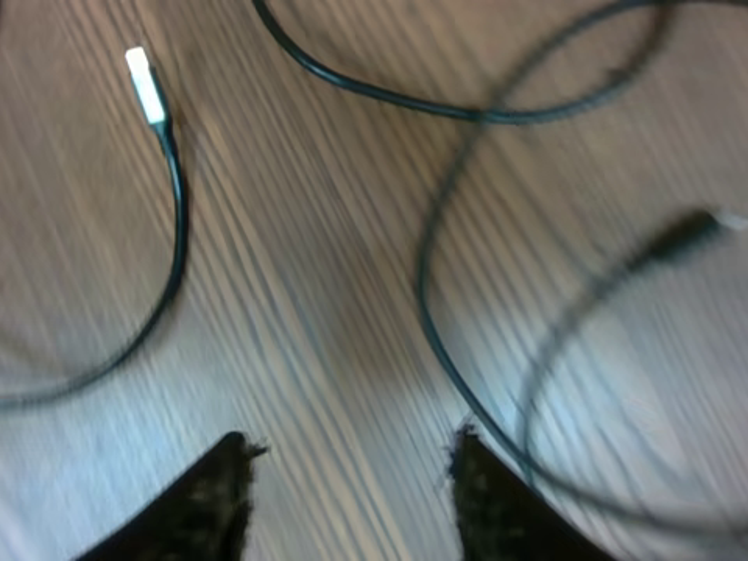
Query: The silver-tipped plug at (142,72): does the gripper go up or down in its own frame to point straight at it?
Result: Up.
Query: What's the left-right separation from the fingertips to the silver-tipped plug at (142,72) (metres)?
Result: Left by 0.087 metres.
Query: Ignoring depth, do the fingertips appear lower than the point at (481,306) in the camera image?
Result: Yes.
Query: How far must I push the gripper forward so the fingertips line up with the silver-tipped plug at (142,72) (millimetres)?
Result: 151 millimetres.
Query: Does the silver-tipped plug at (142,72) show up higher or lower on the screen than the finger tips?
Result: Higher.
